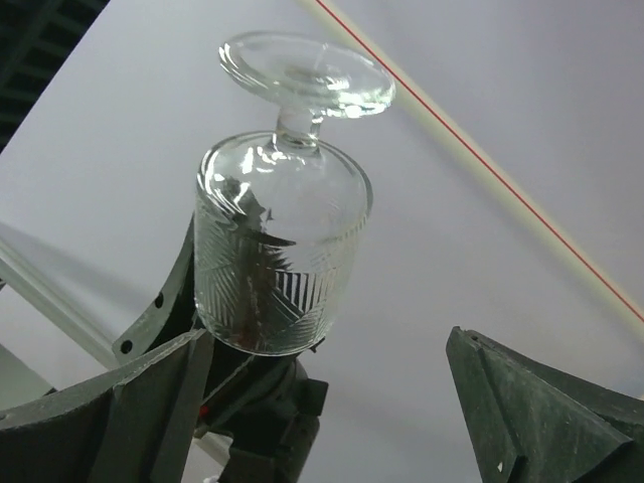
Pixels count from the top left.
Relative to the camera, is the spot at (x=103, y=21) nearer than the spot at (x=252, y=215)?
No.
Which one's further back, the spot at (x=43, y=192) or the spot at (x=470, y=27)? Reply in plain English.
That would be the spot at (x=43, y=192).
Which would the camera see as farther away: the spot at (x=19, y=151) or the spot at (x=410, y=126)? Reply in plain English.
The spot at (x=19, y=151), by depth.
What is the direct line distance between the spot at (x=103, y=21) and the spot at (x=19, y=151), in cm? Reply in plain English.
Around 24.3 cm.
Camera-to-spot at (x=8, y=256) range, in cm? Reply in plain English.
Its depth is about 72.9 cm.
Calculate the distance from the spot at (x=8, y=256) to the spot at (x=470, y=27). Measure in cm. Reply in plain English.
About 78.3 cm.
